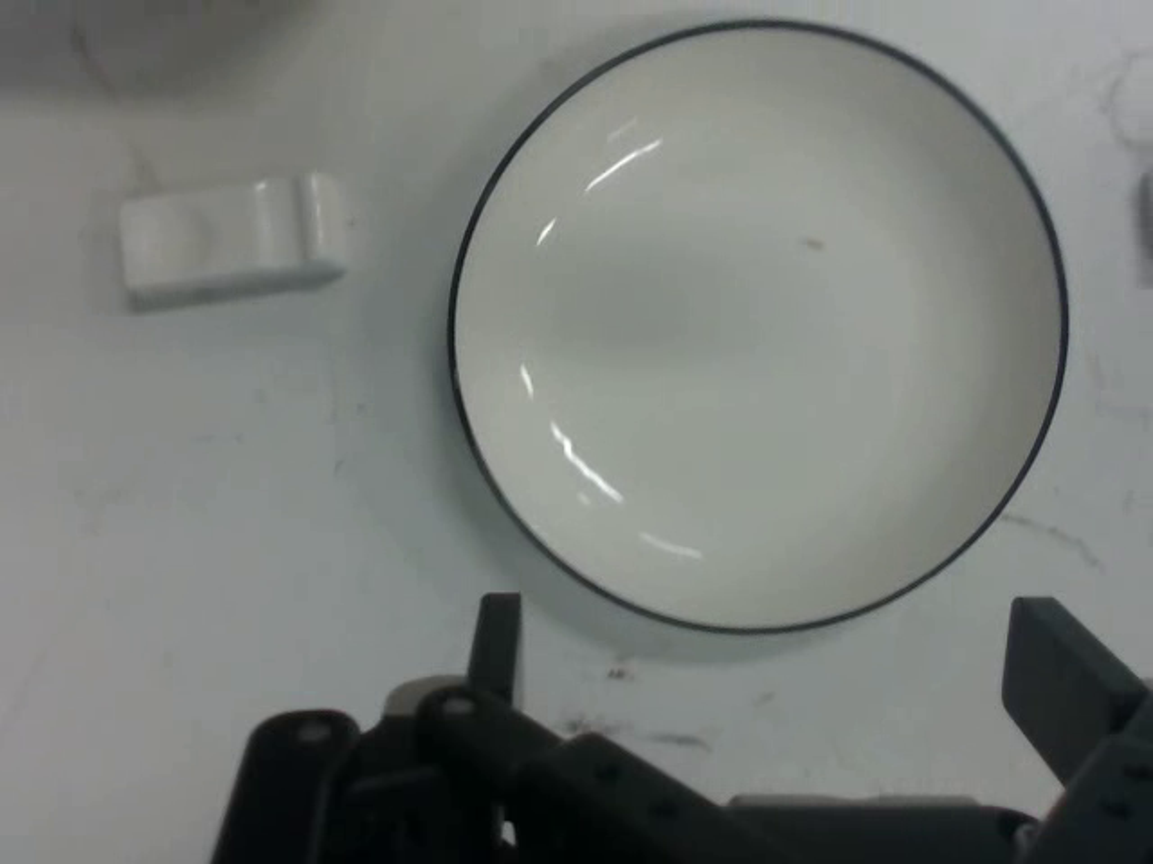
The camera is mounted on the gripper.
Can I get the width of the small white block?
About 0.035 meters

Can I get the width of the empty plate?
About 0.184 meters

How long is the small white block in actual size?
About 0.074 meters

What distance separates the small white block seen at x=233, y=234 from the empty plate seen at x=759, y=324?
About 0.173 meters

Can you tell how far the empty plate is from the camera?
About 0.346 meters

